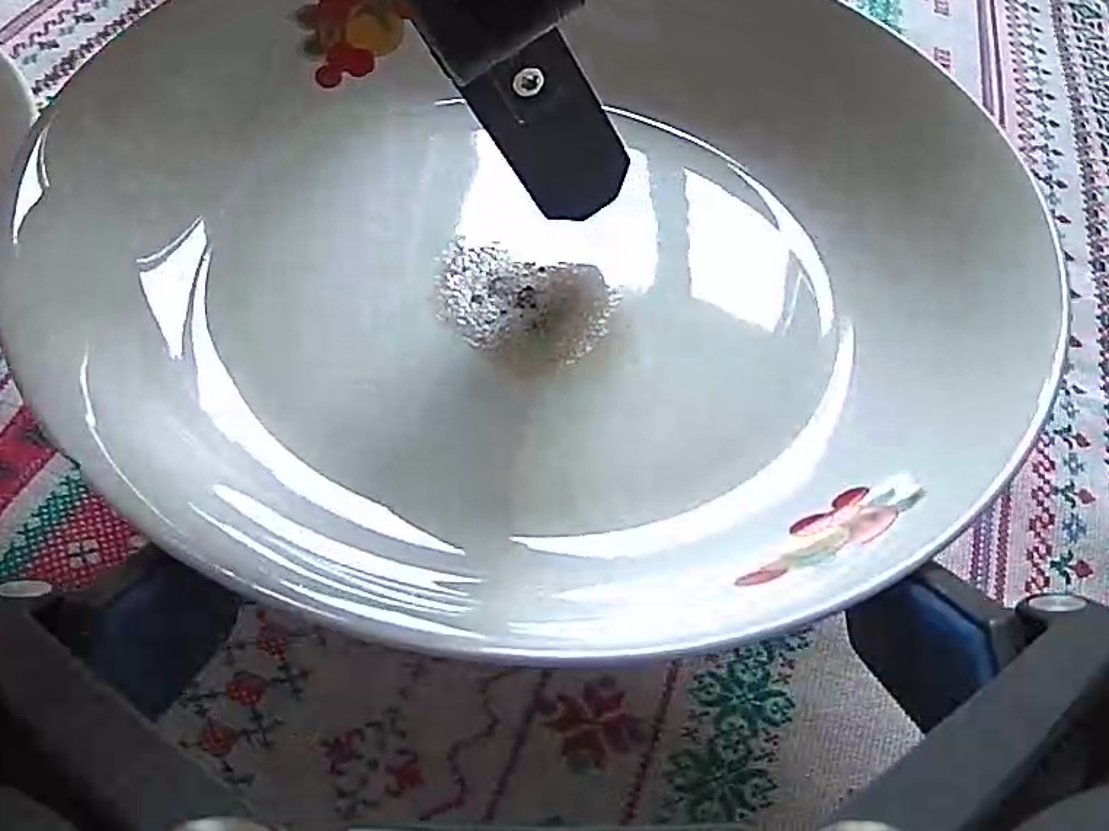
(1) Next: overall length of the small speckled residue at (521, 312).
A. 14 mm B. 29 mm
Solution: B. 29 mm
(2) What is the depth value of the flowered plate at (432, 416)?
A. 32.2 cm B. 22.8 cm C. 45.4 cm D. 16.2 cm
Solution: D. 16.2 cm
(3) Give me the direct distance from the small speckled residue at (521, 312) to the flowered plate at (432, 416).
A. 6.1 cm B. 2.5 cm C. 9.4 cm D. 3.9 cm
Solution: B. 2.5 cm
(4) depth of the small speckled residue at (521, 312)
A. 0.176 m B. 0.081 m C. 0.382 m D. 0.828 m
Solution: A. 0.176 m
